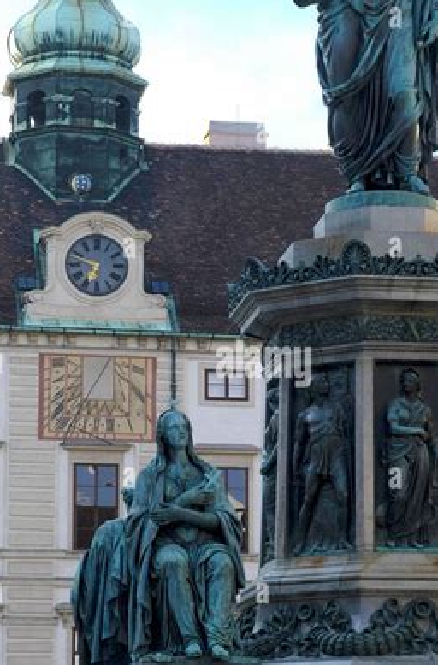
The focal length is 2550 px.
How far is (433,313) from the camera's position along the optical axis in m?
20.2

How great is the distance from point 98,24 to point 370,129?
47.9 metres

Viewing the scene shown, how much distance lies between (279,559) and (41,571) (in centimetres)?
4076

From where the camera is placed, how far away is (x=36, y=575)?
60.5 m

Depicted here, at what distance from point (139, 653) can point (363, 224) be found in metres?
4.40

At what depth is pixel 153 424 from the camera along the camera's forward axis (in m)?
60.8

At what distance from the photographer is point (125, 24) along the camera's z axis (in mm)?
69257

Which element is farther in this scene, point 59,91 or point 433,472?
point 59,91

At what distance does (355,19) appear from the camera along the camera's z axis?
21395mm

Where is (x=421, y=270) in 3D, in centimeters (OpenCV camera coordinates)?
(159, -48, 2004)

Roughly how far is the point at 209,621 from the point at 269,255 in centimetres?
4454

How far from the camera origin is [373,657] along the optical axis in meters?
19.0

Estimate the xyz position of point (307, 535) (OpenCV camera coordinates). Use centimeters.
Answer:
(70, 161, 2013)

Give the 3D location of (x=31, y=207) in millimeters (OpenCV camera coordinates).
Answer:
(-4707, -3136, 64332)

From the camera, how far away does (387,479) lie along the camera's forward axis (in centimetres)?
1986

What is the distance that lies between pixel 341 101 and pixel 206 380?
40536 millimetres

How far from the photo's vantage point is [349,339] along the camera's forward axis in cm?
2021

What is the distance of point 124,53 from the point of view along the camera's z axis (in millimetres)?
68984

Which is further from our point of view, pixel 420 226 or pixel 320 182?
pixel 320 182

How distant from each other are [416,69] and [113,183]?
1770 inches

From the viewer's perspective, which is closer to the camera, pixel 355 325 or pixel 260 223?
pixel 355 325
